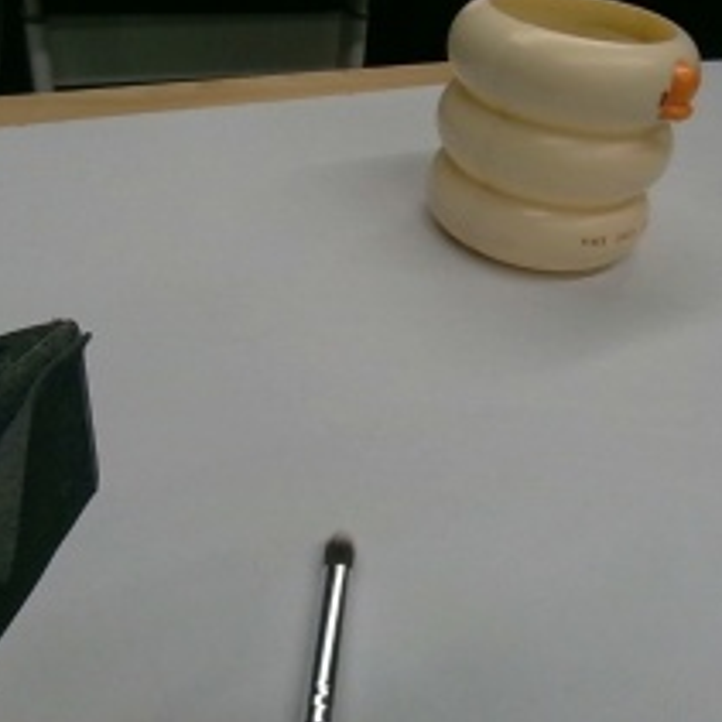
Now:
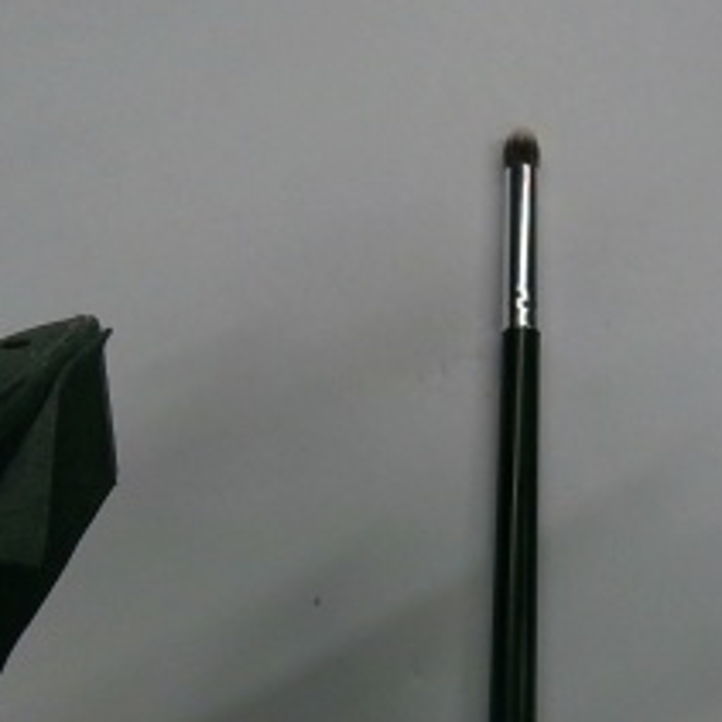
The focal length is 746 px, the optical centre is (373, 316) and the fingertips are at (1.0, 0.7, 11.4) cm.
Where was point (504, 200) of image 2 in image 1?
[319, 594]
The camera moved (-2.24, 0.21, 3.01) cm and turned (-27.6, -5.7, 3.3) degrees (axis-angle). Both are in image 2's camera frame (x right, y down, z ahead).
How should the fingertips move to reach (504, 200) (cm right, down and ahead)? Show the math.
In image 1: (319, 594)
Lens distortion: small
With the camera's turn undone = (319, 594) rotated by (27.6, 5.7, -3.3) degrees = (401, 222)
Parallax in x = 401 - 504 = -103 px
Pixels from centre = 401 - 373 = 28 px
Depth = (focal length × move right - pixels from centre × move ahead) / parallax = (746 × (-2.24) - 28 × 3.01) / (-103) = (-1671.04 - 84.28) / (-103) = -1755.32 / (-103) = 17.0 cm
Right of the camera = (x - centre x) × depth / focal length = (504 - 373) × 17.0 / 746 = 3.0 cm
Down from the camera = (y - centre y) × depth / focal length = (200 - 316) × 17.0 / 746 = -2.6 cm
From the fingertips = (right, down, depth) - fingertips = (3.0, -2.6, 17.0) - (1.0, 0.7, 11.4) = (2.0, -3.3, 5.6) cm
Between the fingers? no
